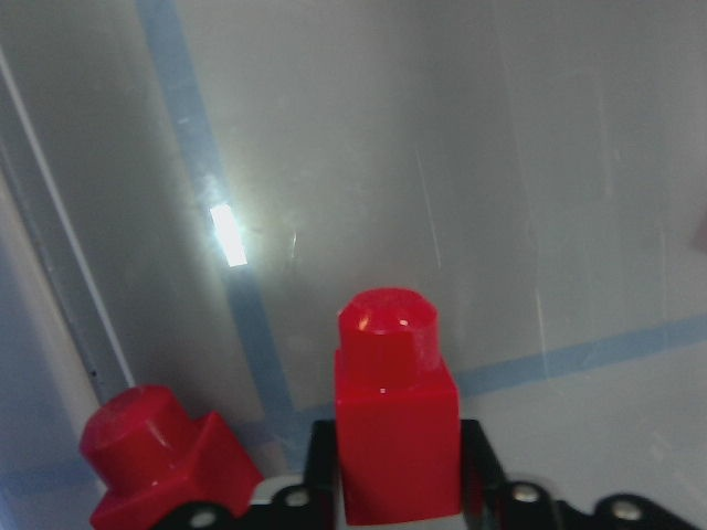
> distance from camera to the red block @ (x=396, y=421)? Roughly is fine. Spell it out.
Thirteen centimetres.
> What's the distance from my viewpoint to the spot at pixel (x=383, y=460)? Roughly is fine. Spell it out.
Thirteen centimetres.
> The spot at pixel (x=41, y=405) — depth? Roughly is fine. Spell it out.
Sixteen centimetres.
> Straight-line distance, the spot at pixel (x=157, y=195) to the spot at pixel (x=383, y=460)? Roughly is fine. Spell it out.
Ten centimetres.
